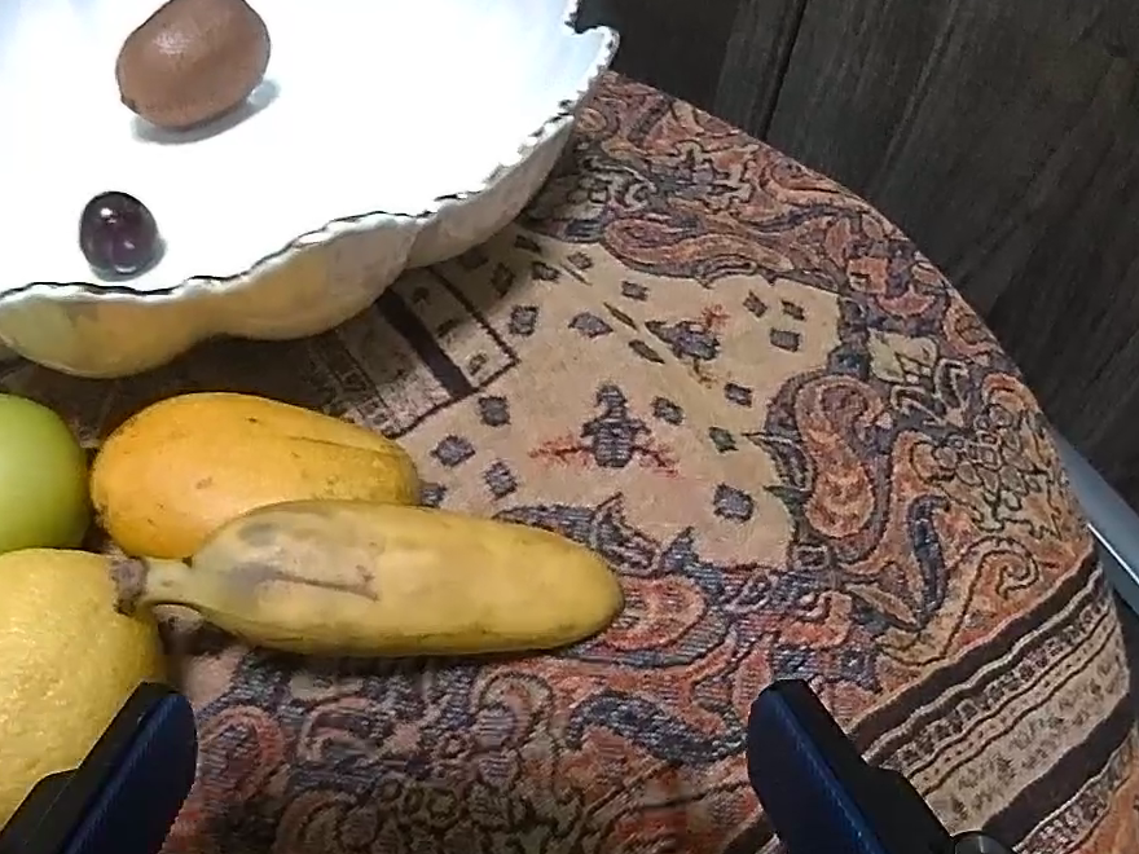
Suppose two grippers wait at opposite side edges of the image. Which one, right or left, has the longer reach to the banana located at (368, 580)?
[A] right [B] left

A

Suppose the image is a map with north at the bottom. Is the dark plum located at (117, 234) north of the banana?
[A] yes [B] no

B

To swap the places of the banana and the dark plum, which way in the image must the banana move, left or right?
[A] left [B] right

A

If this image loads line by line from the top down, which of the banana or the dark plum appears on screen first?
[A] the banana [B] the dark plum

B

